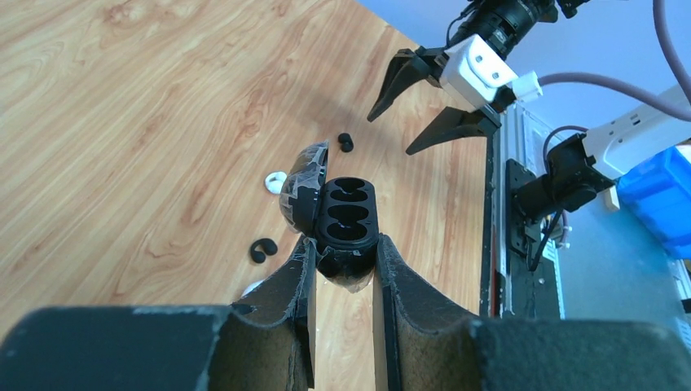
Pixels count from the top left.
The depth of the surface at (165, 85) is 38.8 cm.
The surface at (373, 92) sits 56.4 cm from the camera.
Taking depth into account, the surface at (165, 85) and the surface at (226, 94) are 6.7 cm apart.
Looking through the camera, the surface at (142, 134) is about 35.1 cm away.
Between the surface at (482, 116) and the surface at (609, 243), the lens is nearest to the surface at (482, 116).
